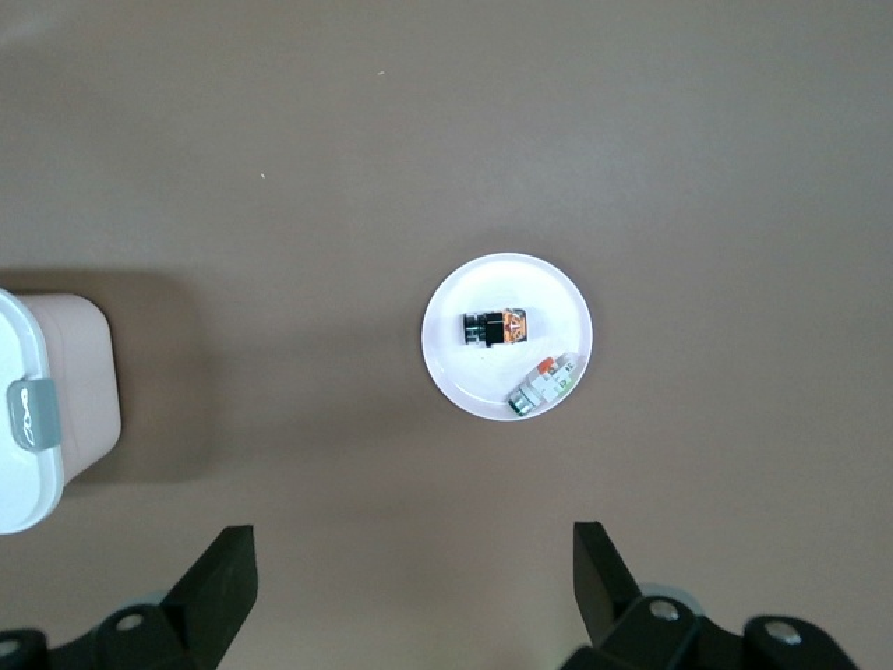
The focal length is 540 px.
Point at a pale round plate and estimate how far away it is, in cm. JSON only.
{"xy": [476, 376], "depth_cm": 61.3}
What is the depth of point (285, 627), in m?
0.68
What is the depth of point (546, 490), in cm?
63.5
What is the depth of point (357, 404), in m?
0.63
